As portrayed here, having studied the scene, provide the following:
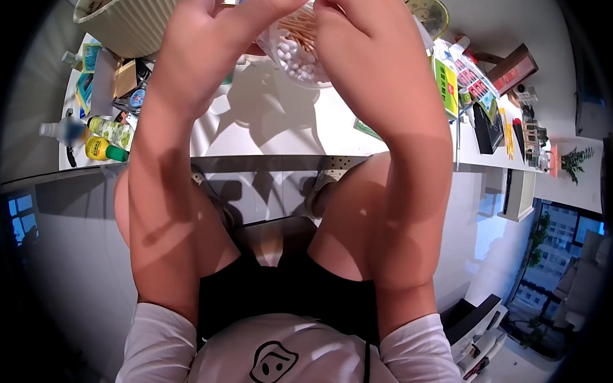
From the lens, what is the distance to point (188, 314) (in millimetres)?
167

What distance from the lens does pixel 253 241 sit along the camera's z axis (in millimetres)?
464

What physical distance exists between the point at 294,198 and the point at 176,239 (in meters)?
0.53

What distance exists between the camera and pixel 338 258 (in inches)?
10.59

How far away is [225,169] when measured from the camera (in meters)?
0.94

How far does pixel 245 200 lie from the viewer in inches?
24.66

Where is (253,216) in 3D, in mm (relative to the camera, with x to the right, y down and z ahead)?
(-170, 82, 640)

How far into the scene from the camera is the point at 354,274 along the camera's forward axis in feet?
0.85

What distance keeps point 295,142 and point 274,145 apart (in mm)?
28

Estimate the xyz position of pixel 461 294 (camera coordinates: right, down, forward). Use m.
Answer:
(1.267, 0.861, 1.140)

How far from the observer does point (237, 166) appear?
970 mm

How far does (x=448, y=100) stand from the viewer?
221 millimetres

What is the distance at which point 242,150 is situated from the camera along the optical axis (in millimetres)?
253

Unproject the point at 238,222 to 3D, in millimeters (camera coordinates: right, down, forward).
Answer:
(-216, 99, 615)
